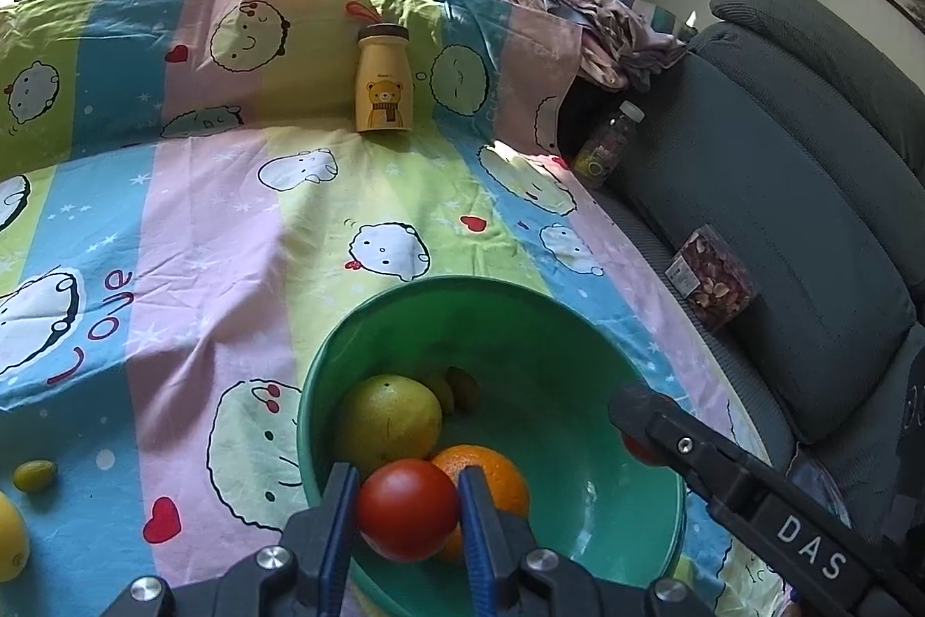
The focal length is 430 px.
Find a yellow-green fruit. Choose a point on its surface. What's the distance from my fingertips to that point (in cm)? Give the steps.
Where the fingertips would meet: at (413, 482), depth ≈ 13.1 cm
Yellow-green fruit: at (390, 415), depth ≈ 21.1 cm
Forward = object depth - fingertip depth = 21.1 - 13.1 = 8.0 cm
Right of the fingertips ≈ -1.1 cm
Down from the fingertips ≈ -1.2 cm
Distance = √(forward² + right² + down²) = √(8.0² + (-1.1)² + (-1.2)²) = 8.2 cm
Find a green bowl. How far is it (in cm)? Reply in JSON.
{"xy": [545, 371], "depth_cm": 28.3}
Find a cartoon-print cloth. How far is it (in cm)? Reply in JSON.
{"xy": [122, 204], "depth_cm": 29.5}
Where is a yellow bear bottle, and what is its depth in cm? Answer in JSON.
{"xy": [382, 103], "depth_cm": 41.6}
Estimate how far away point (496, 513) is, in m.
0.096
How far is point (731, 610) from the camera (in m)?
0.257
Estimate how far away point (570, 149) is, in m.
0.625
